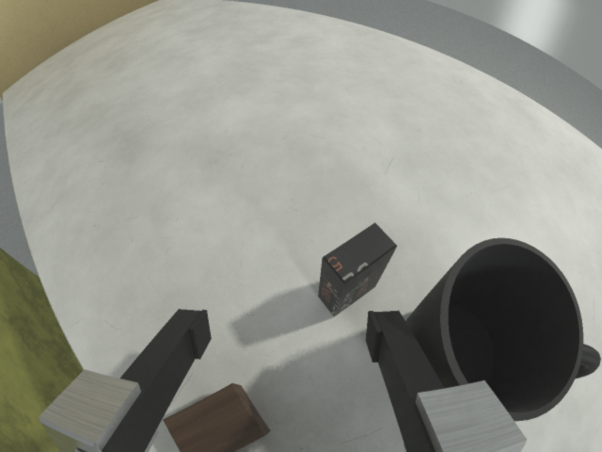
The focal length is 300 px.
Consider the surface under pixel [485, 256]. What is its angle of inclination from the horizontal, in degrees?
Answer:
90 deg
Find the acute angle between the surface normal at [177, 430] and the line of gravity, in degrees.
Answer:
0 deg
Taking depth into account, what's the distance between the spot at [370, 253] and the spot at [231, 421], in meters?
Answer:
0.105 m
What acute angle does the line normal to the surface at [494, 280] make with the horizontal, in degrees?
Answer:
2 deg
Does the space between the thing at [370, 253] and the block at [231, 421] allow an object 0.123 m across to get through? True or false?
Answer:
False
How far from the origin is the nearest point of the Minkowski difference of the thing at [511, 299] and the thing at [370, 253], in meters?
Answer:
0.026 m
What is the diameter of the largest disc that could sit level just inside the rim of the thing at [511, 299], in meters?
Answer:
0.071 m
